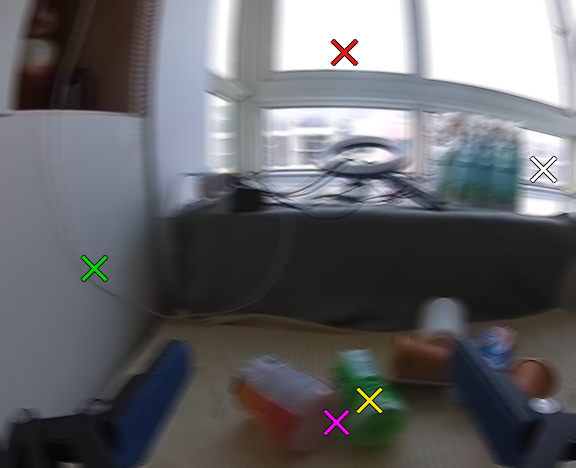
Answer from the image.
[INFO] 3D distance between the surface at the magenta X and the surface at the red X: 1.299 m
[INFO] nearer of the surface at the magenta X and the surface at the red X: the surface at the magenta X
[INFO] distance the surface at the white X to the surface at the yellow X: 1.532 m
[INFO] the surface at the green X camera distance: 0.400 m
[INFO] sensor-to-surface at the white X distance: 1.106 m
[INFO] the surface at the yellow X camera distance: 0.264 m
